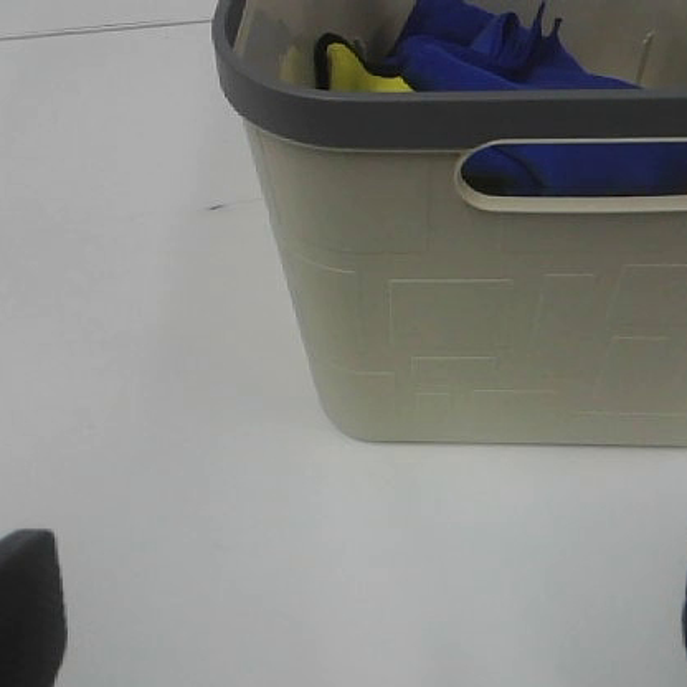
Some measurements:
* **alignment offset from the tool axis to the yellow cloth at 347,75:** Left 0 centimetres; up 6 centimetres.
* **fingers to the yellow cloth at 347,75 forward along the tool axis:** 38 centimetres.
